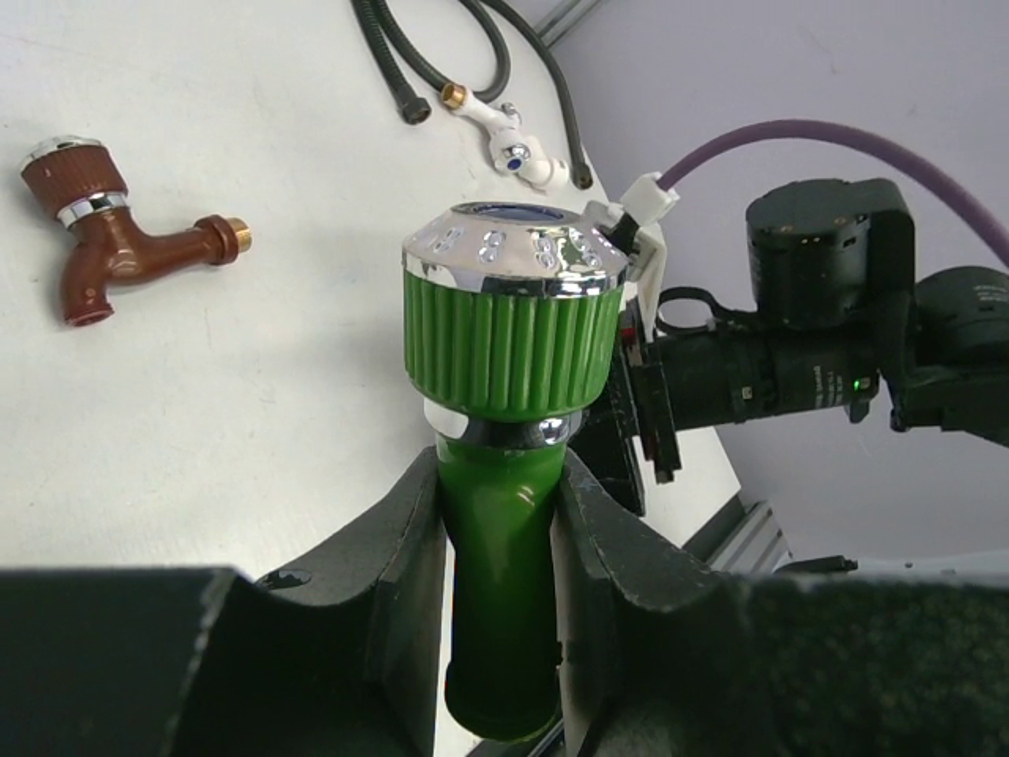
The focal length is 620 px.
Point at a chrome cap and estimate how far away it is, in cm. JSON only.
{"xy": [484, 248], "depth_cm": 9.6}
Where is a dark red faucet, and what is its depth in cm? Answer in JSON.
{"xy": [71, 174], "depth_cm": 27.8}
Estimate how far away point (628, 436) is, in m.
0.321
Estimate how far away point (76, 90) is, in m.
0.329
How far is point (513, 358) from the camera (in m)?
0.099
